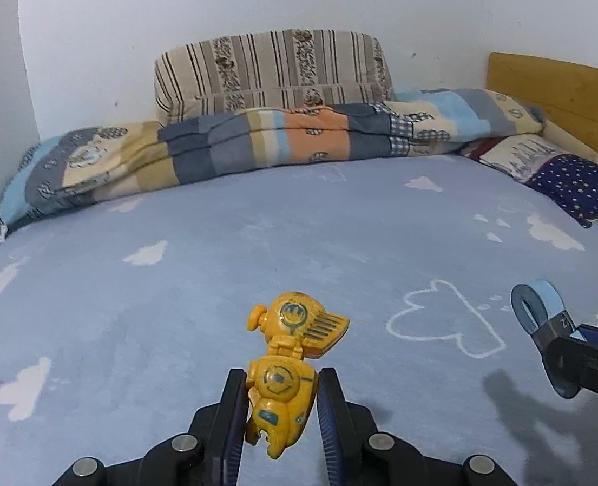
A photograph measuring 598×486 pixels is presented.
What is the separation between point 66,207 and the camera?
766mm

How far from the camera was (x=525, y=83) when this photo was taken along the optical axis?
1.001 metres

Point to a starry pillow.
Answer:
(582, 184)

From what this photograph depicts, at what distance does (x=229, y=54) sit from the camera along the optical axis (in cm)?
93.5

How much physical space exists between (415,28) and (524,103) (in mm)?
518

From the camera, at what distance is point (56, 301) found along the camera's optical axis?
1.319 ft

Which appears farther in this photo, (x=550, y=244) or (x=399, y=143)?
(x=399, y=143)

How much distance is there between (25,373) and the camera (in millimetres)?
273

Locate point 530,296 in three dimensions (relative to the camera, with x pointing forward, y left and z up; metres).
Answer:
(0.133, -0.113, -0.021)

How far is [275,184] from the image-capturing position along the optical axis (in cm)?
74.3

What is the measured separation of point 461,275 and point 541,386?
0.187 meters

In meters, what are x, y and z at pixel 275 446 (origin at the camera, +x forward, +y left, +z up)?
(0.092, 0.007, -0.065)

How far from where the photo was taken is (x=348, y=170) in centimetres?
80.5

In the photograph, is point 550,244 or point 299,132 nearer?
point 550,244

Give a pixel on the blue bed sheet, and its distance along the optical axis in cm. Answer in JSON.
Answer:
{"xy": [122, 322], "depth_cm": 35.0}

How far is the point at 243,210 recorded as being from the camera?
0.620 m

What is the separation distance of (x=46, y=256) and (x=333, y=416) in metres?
0.709

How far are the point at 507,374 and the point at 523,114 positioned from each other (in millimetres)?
991

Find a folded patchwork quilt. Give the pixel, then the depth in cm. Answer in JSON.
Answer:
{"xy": [257, 149], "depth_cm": 82.7}

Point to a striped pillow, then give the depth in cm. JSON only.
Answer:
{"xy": [274, 70], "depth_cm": 97.1}

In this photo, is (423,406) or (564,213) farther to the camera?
(564,213)
